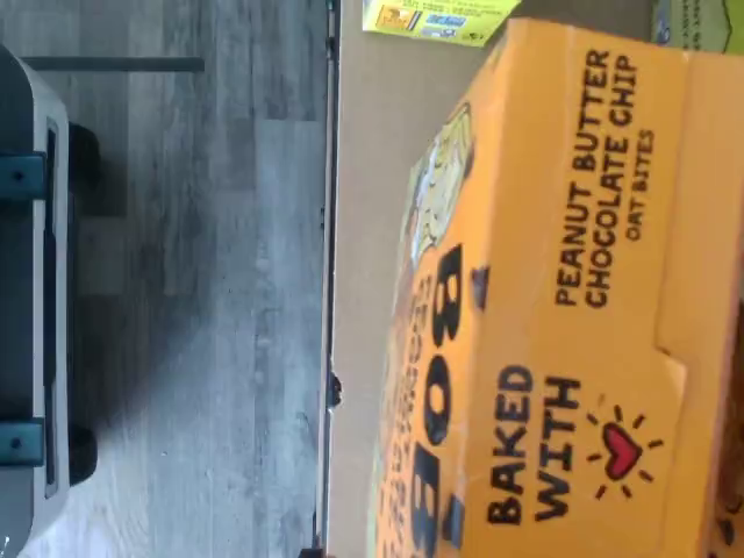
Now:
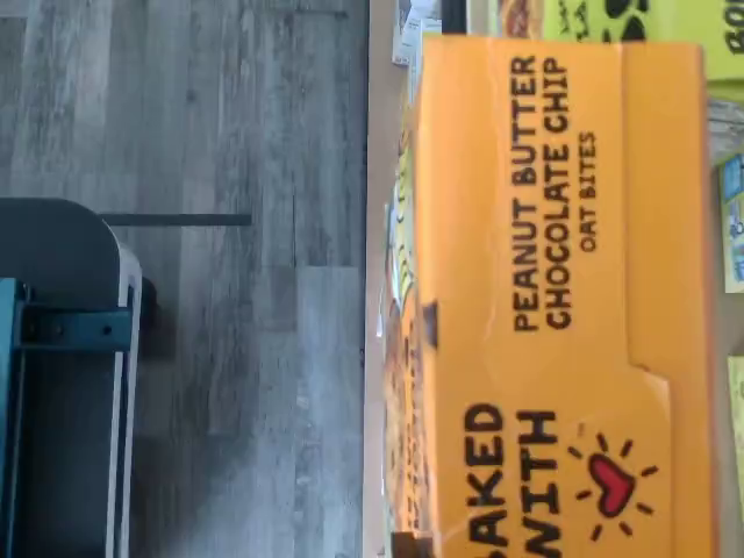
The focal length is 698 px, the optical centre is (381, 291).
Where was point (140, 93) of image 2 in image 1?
out of view
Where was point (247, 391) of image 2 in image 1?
[203, 251]
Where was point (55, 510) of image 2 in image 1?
out of view
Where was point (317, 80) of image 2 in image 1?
out of view
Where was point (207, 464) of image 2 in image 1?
[164, 324]
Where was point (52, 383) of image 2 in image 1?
out of view
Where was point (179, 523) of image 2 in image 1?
[138, 381]
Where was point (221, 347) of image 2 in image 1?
[175, 204]
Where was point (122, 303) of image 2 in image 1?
[39, 148]
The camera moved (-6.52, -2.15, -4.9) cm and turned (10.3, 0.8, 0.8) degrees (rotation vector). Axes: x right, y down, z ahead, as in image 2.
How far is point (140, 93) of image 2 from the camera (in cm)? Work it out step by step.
Same point in image 1: out of view, so can't triangulate
Depth by eye ≈ 108.9 cm
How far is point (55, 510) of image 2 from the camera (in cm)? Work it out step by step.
Same point in image 1: out of view, so can't triangulate
Depth by eye ≈ 65.7 cm
